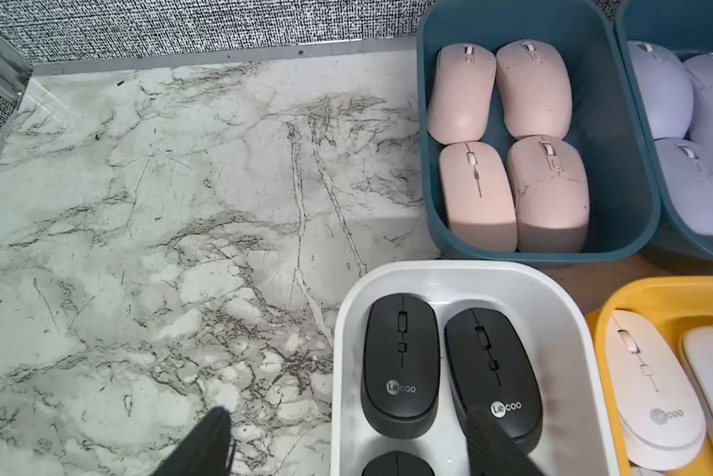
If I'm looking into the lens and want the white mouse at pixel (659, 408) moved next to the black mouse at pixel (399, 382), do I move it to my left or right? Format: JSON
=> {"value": "right"}
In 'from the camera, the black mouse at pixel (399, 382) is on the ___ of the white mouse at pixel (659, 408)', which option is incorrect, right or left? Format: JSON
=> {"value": "right"}
